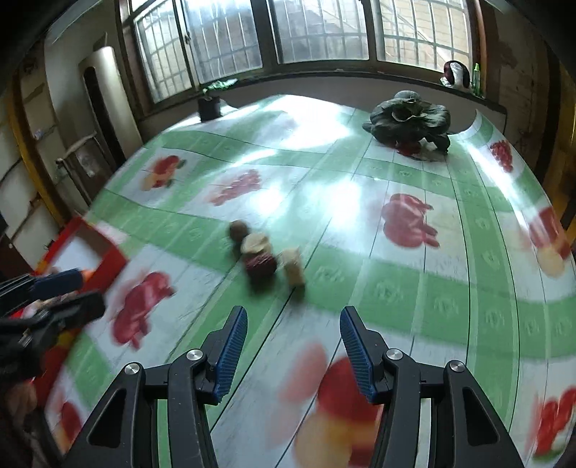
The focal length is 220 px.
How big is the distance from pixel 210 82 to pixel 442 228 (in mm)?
1765

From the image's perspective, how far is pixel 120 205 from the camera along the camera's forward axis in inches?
12.59

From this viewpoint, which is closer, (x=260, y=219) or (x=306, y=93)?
(x=260, y=219)

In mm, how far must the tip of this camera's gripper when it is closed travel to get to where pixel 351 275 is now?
67

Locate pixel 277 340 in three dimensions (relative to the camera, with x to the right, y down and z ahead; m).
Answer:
(-0.009, 0.058, 0.144)

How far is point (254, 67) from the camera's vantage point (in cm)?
108.5

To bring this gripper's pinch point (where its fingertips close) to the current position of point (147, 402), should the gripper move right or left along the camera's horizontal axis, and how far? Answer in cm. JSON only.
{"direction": "left", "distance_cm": 5.4}

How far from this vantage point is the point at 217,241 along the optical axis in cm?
21.9

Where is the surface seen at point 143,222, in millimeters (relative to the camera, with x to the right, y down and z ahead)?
(-217, -49, 276)

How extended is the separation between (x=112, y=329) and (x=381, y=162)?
400 mm

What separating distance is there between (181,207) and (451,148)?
49.4 cm

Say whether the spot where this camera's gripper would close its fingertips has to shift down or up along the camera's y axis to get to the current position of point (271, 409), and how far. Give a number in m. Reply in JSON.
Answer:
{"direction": "down", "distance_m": 0.058}

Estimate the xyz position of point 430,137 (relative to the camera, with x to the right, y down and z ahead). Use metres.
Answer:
(0.264, -0.222, 0.312)

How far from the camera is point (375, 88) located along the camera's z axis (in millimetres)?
837

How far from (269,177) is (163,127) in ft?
6.00

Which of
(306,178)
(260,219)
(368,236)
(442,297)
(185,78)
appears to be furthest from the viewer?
(185,78)

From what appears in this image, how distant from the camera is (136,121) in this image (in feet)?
4.66

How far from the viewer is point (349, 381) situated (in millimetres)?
119

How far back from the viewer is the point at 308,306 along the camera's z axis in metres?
0.16

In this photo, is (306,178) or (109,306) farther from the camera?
(306,178)

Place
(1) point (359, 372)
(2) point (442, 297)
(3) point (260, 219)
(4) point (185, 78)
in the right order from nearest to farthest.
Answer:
1. (1) point (359, 372)
2. (2) point (442, 297)
3. (3) point (260, 219)
4. (4) point (185, 78)

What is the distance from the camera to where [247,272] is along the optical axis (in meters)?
0.18

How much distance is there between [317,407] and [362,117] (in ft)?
1.74

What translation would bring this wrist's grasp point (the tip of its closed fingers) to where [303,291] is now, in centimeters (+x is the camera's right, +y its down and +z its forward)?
(0.9, -0.9, 3.8)

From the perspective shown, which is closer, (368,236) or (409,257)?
(409,257)

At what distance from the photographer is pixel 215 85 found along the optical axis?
1072 millimetres

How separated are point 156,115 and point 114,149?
464mm
